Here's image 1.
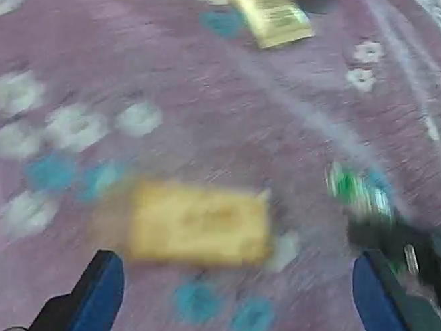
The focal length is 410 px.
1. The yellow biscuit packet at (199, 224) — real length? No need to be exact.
About 84 millimetres.
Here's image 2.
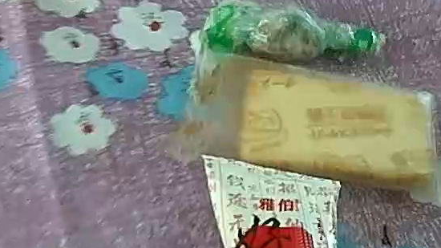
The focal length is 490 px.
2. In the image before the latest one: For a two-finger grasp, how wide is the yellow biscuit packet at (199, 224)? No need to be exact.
I'd put it at 37 millimetres.
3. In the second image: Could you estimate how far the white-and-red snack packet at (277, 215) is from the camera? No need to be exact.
Close to 119 millimetres.
